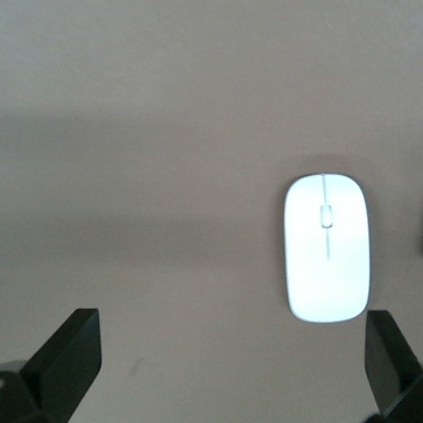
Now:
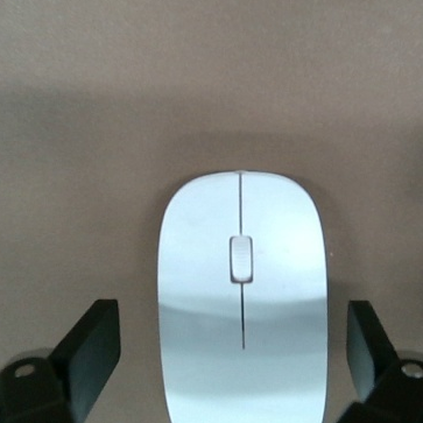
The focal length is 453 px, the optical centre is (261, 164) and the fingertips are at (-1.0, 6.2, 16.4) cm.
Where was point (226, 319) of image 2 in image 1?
[319, 244]
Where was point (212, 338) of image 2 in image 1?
[313, 254]
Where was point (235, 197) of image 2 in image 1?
[322, 186]
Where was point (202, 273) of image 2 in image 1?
[306, 224]
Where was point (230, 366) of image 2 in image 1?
[321, 265]
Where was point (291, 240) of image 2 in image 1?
[350, 207]
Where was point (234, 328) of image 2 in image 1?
[323, 248]
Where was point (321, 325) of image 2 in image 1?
[366, 252]
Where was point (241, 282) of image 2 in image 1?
[327, 227]
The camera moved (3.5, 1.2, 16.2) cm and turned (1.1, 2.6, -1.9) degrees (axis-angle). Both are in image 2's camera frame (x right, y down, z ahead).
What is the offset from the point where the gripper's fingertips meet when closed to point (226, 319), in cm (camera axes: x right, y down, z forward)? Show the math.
Match in image 1: (319, 244)
Lens distortion: small
Without the rotation = (319, 244) rotated by (-1.1, -2.6, 1.9) degrees = (296, 254)
Shift in x = 296 − 226 = 70 px
Pixels from centre = 296 − 261 = 35 px
Depth = (focal length × move right − pixels from centre × move ahead) ÷ shift = (453 × 3.5 − 35 × 16.2) ÷ 70 = (1585.5 − 567) ÷ 70 = 1018.5 ÷ 70 = 14.6 cm
Right of the camera = (x − centre x) × depth ÷ focal length = (226 − 261) × 14.6 ÷ 453 = -1.1 cm
Down from the camera = (y − centre y) × depth ÷ focal length = (319 − 164) × 14.6 ÷ 453 = 5.0 cm
From the fingertips = (right, down, depth) − fingertips = (-1.1, 5.0, 14.6) − (-1.0, 6.2, 16.4) = (-0.1, -1.2, -1.8) cm
Would the fingertips close on that exact spot? maybe
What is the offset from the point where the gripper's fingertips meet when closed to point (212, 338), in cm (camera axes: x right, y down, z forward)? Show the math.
Match in image 1: (313, 254)
Lens distortion: small
Without the rotation = (313, 254) rotated by (-1.1, -2.6, 1.9) degrees = (289, 264)
Shift in x = 289 − 212 = 77 px
Pixels from centre = 289 − 261 = 28 px
Depth = (focal length × move right − pixels from centre × move ahead) ÷ shift = (453 × 3.5 − 28 × 16.2) ÷ 77 = (1585.5 − 453.6) ÷ 77 = 1131.9 ÷ 77 = 14.7 cm
Right of the camera = (x − centre x) × depth ÷ focal length = (212 − 261) × 14.7 ÷ 453 = -1.6 cm
Down from the camera = (y − centre y) × depth ÷ focal length = (338 − 164) × 14.7 ÷ 453 = 5.6 cm
From the fingertips = (right, down, depth) − fingertips = (-1.6, 5.6, 14.7) − (-1.0, 6.2, 16.4) = (-0.6, -0.6, -1.7) cm
Would the fingertips close on that exact spot? yes
